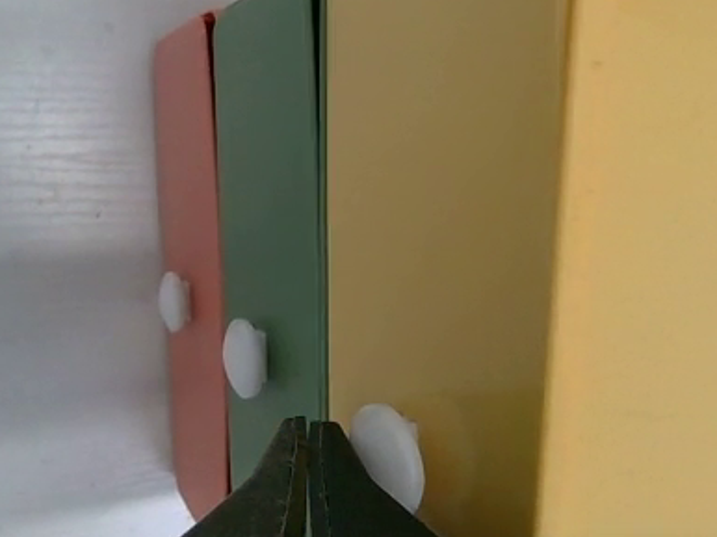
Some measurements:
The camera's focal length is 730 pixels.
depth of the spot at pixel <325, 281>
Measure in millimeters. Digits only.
163
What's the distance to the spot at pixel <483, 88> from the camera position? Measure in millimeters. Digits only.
108
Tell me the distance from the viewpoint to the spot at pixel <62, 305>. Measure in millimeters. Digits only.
277
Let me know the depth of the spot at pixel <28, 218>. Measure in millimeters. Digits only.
267
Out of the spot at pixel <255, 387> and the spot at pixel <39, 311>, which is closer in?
spot at pixel <255, 387>
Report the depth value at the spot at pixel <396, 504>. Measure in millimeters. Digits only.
95
